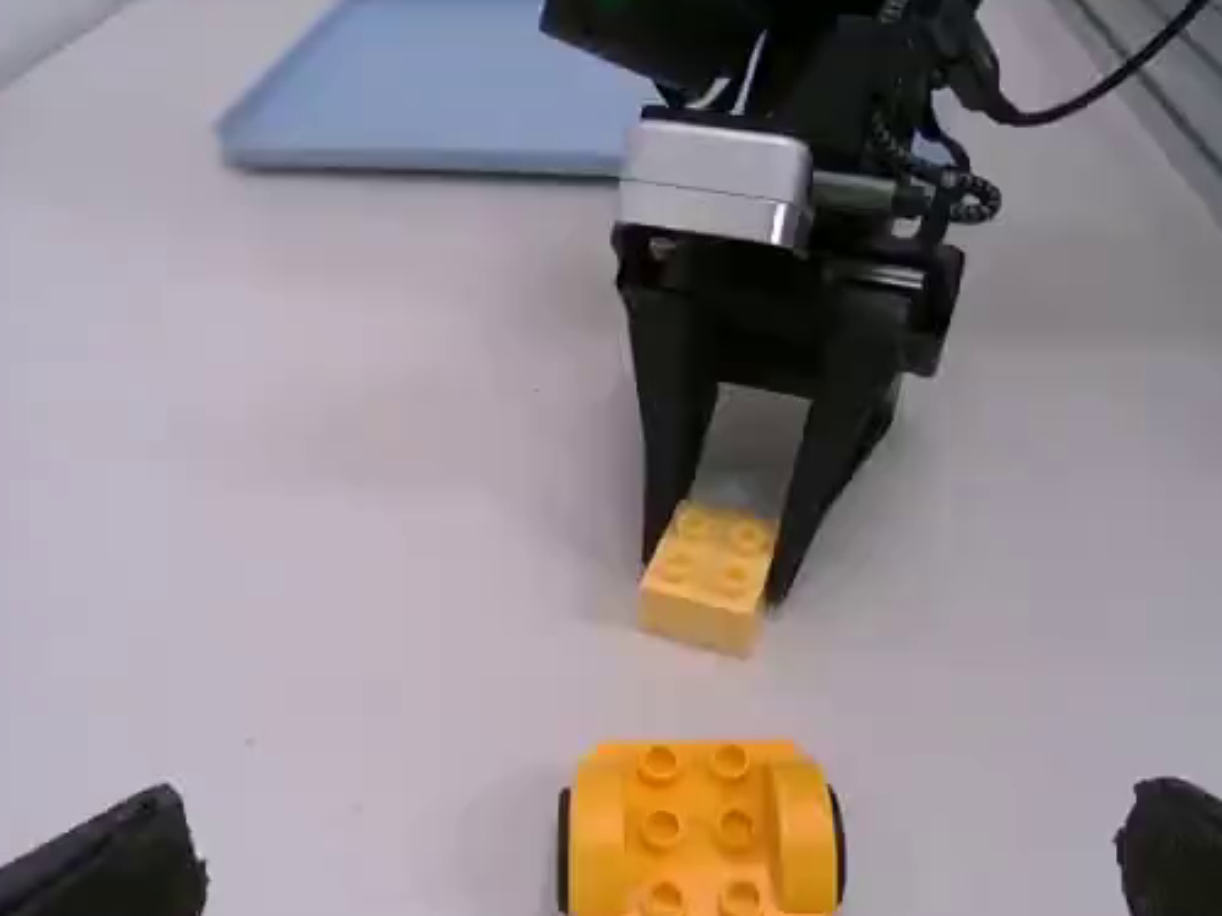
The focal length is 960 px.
(1) depth from camera for the yellow car seen at (x=699, y=878)
(Unit: centimetres) Tell me briefly.
Solution: That's 20.1 cm.
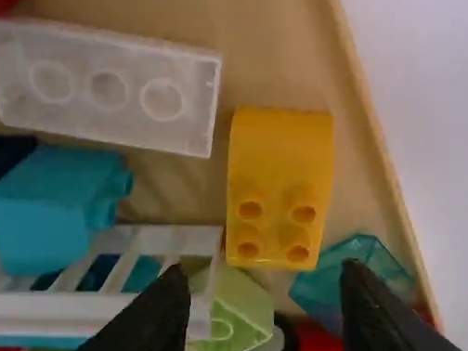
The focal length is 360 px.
(2) depth from camera for the yellow block seen at (x=281, y=149)
(Unit: centimetres) Tell me briefly.
Solution: That's 10.9 cm.
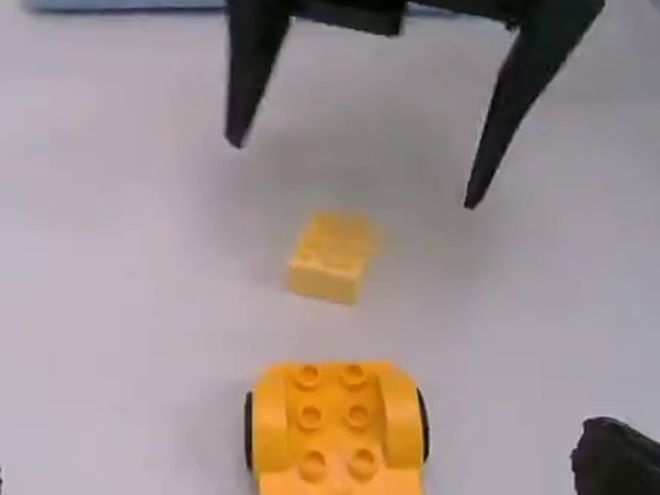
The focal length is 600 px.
(3) depth from camera for the smaller seen at (x=337, y=245)
(Unit: centimetres) Tell me briefly.
Solution: That's 27.0 cm.
